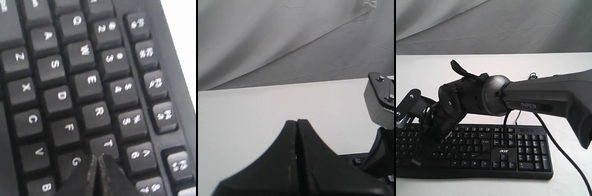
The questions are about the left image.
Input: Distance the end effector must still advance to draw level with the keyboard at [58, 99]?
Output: 3.9 cm.
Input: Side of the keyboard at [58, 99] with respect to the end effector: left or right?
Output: Left.
